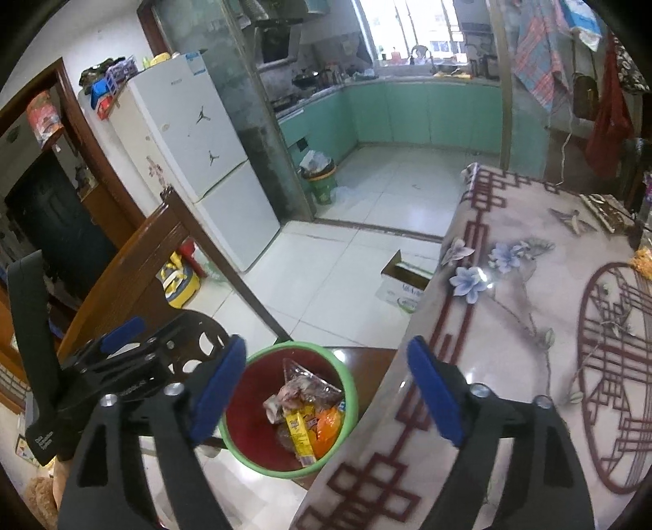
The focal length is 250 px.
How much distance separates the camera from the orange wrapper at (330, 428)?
roughly 37.4 cm
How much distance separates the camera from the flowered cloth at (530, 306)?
roughly 26.5 cm
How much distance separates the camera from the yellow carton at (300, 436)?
roughly 38.8 cm
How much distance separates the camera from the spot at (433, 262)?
roughly 128.2 cm
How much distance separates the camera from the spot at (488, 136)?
roughly 172.3 cm
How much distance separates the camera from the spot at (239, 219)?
roughly 151.8 cm
